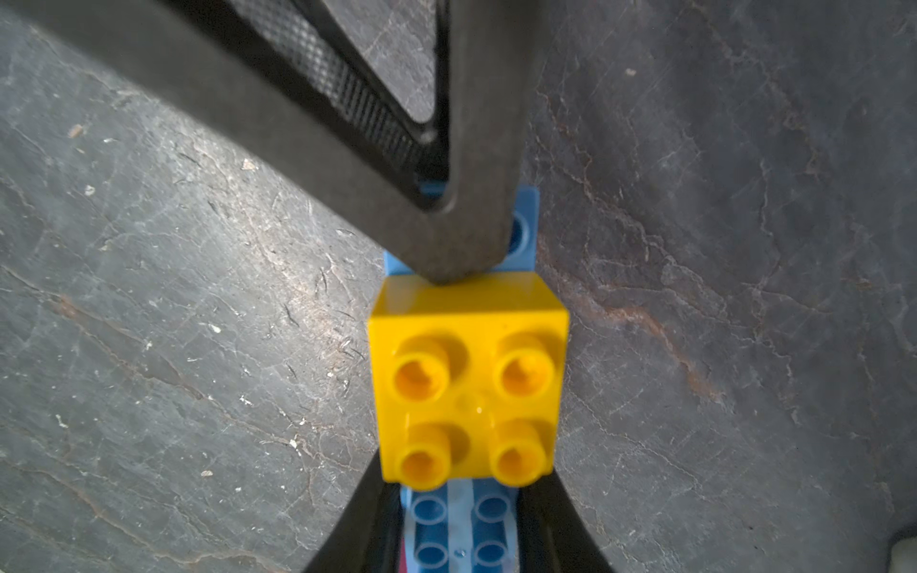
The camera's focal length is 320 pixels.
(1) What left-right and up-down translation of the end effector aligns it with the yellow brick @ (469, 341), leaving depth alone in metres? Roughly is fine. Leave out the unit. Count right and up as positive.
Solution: +0.00, +0.06
